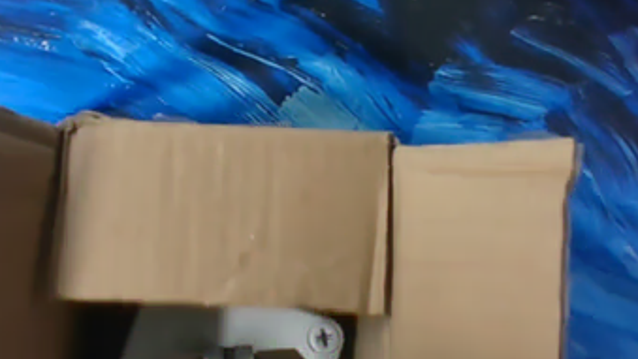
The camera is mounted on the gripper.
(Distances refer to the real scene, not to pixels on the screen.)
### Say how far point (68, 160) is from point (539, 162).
approx. 0.140 meters

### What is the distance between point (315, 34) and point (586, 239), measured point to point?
approx. 0.157 meters

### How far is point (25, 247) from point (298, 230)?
approx. 0.083 meters

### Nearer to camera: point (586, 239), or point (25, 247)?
point (25, 247)

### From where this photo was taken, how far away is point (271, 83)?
approx. 0.397 meters

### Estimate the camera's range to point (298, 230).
approx. 0.266 meters

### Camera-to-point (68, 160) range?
approx. 0.262 meters

